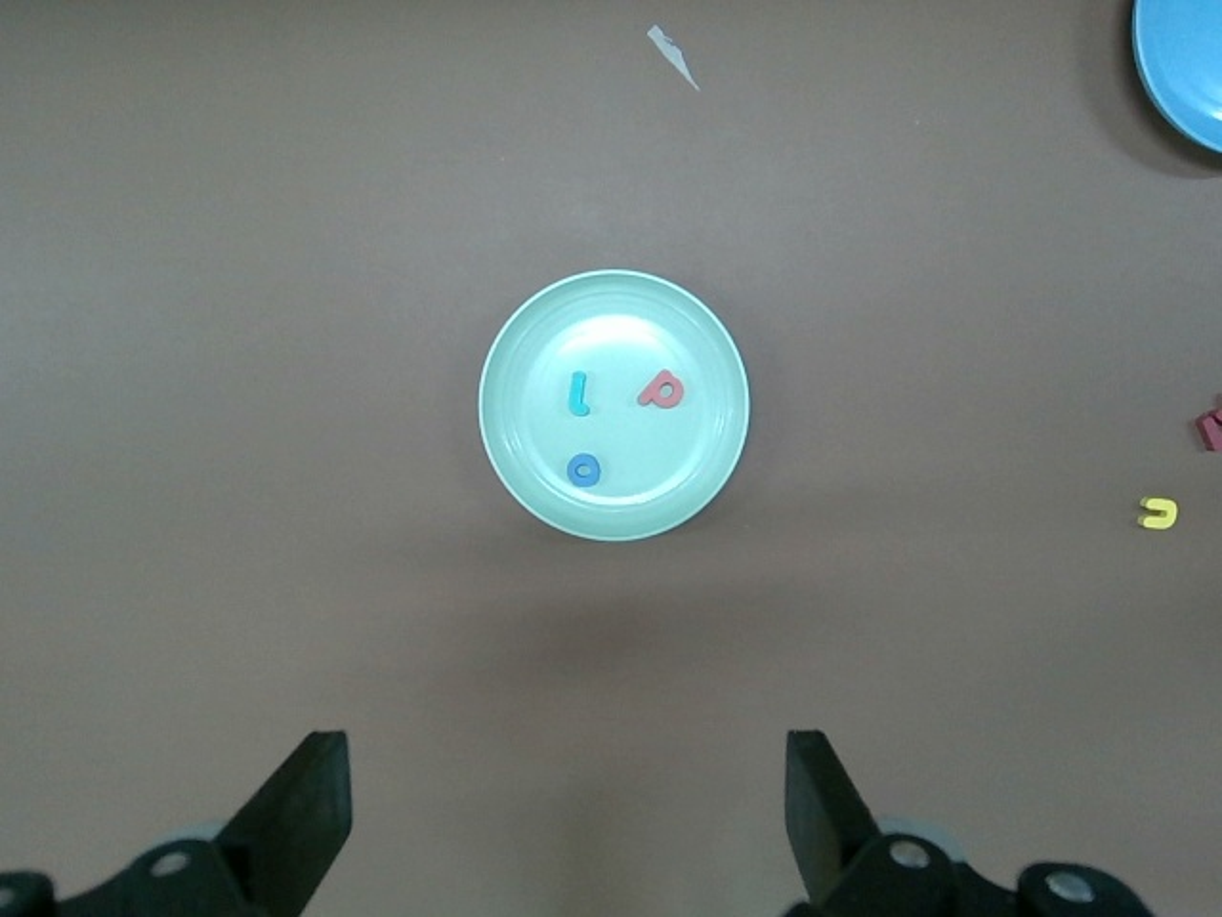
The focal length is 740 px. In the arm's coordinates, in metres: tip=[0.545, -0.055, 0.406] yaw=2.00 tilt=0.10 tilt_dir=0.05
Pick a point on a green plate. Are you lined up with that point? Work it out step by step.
Green plate: pixel (613, 383)
Spot straight below the gripper: (622, 453)
Error right in the image ≈ -0.005 m
Error up in the image ≈ 0.054 m
Image right, in the arm's axes = (cos(yaw), sin(yaw)) = (cos(2.00), sin(2.00)) = (-0.416, 0.909)
Image up, in the arm's axes = (-sin(yaw), cos(yaw)) = (-0.909, -0.416)
Move = error right × image right + error up × image up = -0.005 × (-0.416, 0.909) + 0.054 × (-0.909, -0.416) = (-0.047, -0.027) m
New position = tip + move = (0.545, -0.055) + (-0.047, -0.027) = (0.498, -0.082) m
Distance to move = √((-0.047)² + (-0.027)²) = 0.054 m
Lined up (within 0.02 m)? 0.054 ≥ 0.02, so no
